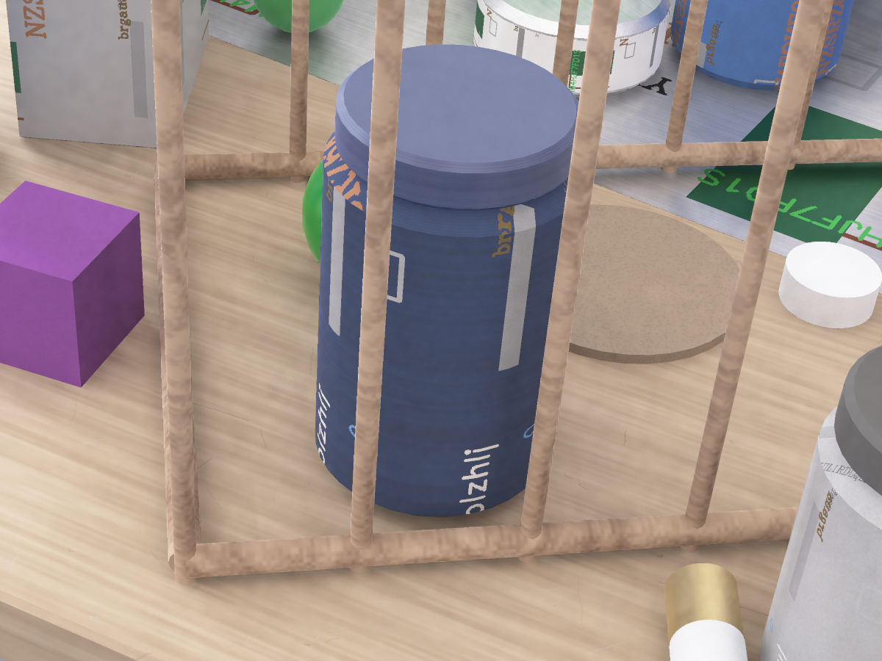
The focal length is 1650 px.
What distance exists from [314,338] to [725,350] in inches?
6.65

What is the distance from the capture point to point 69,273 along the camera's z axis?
52.1 cm

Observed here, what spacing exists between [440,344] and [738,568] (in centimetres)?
12.0

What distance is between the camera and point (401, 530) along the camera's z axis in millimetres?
503

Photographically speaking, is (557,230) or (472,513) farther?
(472,513)

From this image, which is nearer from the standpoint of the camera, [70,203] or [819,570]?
[819,570]

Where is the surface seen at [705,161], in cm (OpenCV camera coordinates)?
(10.8, -6.9, 67.3)

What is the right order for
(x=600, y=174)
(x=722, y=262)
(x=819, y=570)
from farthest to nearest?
(x=600, y=174) → (x=722, y=262) → (x=819, y=570)

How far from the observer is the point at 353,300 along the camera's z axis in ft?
1.52

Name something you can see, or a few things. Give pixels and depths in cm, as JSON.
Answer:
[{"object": "jar", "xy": [446, 275], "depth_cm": 44.4}, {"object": "cube", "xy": [66, 281], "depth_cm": 51.9}]

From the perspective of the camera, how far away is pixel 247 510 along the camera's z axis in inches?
19.89

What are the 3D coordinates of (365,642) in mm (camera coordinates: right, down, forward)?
(-21, 88, 467)

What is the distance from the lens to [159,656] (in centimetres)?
45.8

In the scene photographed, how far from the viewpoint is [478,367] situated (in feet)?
1.53

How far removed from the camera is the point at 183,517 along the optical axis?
46.2 cm

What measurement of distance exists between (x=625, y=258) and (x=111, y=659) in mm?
253

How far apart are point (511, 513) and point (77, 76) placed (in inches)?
10.29

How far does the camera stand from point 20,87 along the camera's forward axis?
0.65 m
